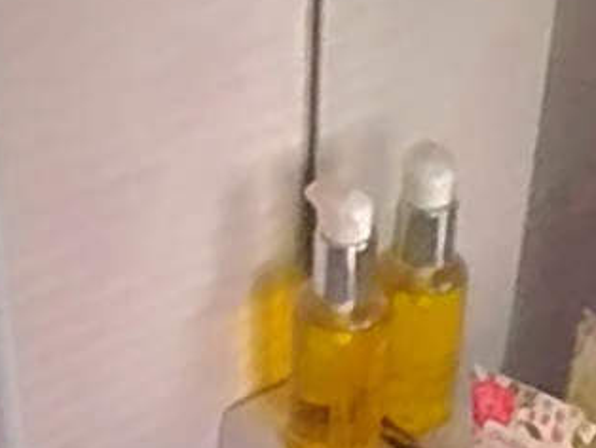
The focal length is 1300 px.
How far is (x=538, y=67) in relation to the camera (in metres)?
0.706

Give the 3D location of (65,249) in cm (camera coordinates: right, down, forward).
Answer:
(-9.9, 1.1, 54.6)

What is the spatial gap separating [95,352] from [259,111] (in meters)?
0.133

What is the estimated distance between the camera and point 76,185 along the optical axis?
530 mm

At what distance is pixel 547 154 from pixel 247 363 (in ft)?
1.312

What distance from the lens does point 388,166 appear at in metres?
0.655

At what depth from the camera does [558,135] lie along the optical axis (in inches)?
38.46

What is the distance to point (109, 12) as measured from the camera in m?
0.508

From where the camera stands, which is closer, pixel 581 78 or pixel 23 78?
pixel 23 78

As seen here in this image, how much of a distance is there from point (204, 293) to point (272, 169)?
67 mm

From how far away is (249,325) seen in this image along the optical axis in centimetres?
64.9

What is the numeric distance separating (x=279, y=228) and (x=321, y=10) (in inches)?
4.35

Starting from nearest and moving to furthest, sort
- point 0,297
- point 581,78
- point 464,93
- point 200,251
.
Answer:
point 0,297, point 200,251, point 464,93, point 581,78

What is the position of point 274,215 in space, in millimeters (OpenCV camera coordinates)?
(-11, -4, 624)

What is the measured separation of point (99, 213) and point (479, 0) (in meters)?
0.230

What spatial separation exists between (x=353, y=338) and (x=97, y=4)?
196mm

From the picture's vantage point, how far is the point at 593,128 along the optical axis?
1017mm

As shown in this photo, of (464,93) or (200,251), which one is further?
(464,93)

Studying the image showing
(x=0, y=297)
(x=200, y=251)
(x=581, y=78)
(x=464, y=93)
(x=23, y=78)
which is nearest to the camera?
(x=23, y=78)

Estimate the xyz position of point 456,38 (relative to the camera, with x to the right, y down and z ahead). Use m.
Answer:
(0.078, -0.091, 0.657)

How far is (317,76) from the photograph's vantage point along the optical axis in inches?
23.48

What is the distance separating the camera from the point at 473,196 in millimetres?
720

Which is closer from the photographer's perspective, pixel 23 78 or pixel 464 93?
pixel 23 78
